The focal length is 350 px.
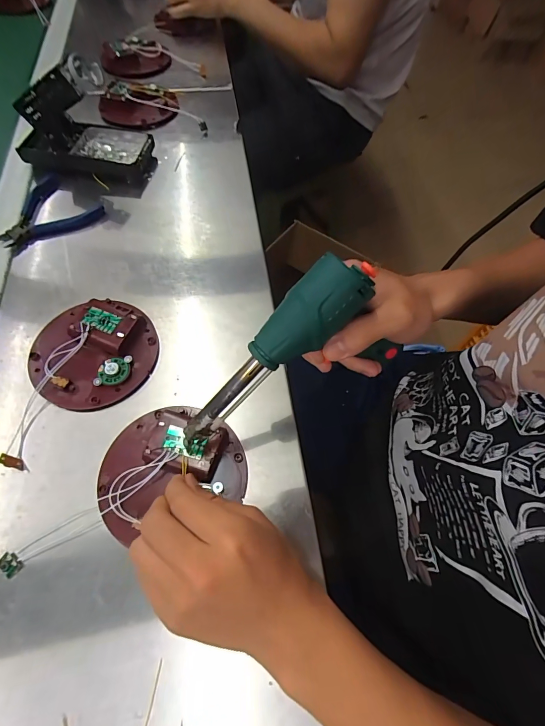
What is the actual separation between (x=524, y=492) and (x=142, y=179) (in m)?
0.55

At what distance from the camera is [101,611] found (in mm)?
263

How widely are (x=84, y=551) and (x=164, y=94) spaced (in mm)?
677

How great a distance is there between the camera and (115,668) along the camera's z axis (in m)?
0.24

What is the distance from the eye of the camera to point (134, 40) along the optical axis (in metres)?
0.68

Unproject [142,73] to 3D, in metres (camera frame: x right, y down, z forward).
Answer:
(-0.239, -0.532, 0.643)

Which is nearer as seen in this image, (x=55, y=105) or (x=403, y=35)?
(x=55, y=105)

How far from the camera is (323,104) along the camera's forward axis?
0.88 metres

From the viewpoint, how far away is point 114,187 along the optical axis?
49.9 cm

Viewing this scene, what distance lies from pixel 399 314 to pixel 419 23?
88.8cm

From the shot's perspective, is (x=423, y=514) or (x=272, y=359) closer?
(x=272, y=359)

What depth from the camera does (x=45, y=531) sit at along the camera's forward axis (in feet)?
0.93

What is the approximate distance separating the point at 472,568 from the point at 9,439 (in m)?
0.40

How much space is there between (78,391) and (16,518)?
0.12 metres

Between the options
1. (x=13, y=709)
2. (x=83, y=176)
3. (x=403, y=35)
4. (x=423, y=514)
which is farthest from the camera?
(x=403, y=35)

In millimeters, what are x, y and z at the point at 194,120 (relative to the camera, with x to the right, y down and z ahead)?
(-123, -385, 555)

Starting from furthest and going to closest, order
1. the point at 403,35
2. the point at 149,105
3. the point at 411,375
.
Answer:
the point at 403,35, the point at 149,105, the point at 411,375

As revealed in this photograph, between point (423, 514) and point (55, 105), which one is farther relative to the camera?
point (55, 105)

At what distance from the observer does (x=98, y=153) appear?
1.642 ft

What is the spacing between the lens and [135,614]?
263 millimetres

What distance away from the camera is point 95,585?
27.1 centimetres

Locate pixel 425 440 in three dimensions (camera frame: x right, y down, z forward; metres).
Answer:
(0.140, 0.071, 0.321)

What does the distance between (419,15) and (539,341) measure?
2.942 feet
